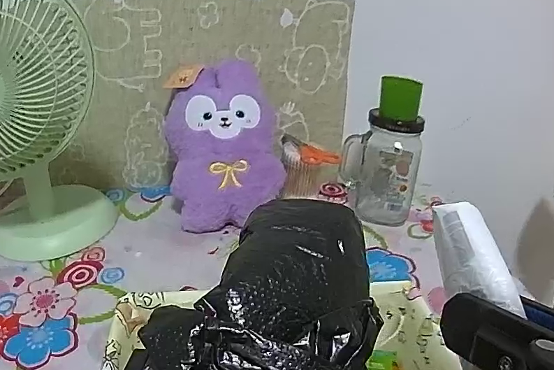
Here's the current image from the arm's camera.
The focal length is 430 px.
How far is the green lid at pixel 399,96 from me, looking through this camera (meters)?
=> 0.461 meters
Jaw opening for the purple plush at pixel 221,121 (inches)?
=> 4.7 inches
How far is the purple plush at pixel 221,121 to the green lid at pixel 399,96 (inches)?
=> 8.5 inches
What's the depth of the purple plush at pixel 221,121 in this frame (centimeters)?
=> 49.5 centimeters
